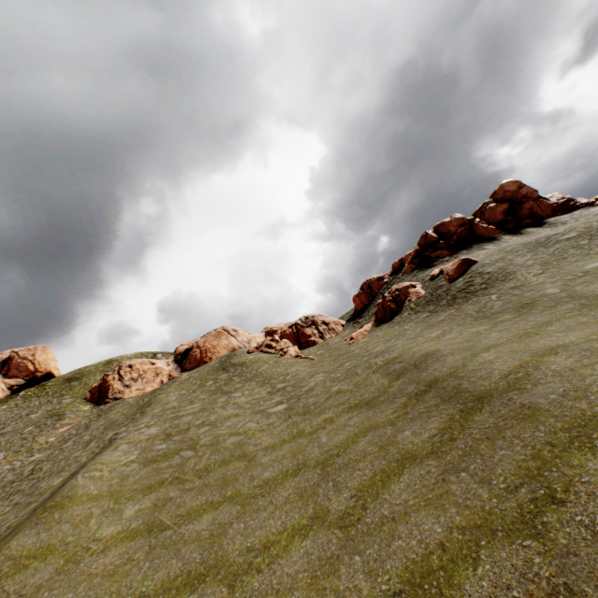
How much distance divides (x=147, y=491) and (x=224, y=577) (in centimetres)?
828

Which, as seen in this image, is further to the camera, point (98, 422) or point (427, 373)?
point (98, 422)

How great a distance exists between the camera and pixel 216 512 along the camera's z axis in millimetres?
10500

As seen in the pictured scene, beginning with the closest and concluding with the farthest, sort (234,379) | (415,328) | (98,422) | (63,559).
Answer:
1. (63,559)
2. (415,328)
3. (234,379)
4. (98,422)

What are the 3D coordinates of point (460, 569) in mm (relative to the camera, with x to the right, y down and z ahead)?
(2763, 4637, 5125)

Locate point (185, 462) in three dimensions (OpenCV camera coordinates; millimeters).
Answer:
(-5882, 8496, 15492)

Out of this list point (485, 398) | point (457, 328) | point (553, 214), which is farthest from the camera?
point (553, 214)

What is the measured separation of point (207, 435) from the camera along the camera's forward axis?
18250 millimetres

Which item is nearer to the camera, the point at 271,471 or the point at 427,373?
the point at 271,471

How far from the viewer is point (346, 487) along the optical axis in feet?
29.6

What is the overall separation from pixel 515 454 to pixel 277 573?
6.12 metres

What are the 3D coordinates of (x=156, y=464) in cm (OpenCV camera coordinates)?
(-774, 901, 1625)

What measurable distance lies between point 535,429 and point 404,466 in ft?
11.2

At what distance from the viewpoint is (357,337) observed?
3250cm

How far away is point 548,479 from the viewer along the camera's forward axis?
5.55 meters

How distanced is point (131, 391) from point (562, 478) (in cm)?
5003

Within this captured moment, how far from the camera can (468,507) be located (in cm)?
613

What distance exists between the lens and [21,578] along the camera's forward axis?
9883 millimetres

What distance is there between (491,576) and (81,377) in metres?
74.6

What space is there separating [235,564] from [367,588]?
393 cm

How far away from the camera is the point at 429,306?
1056 inches

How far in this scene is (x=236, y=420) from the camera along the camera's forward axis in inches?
767

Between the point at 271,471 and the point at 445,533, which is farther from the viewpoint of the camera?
the point at 271,471
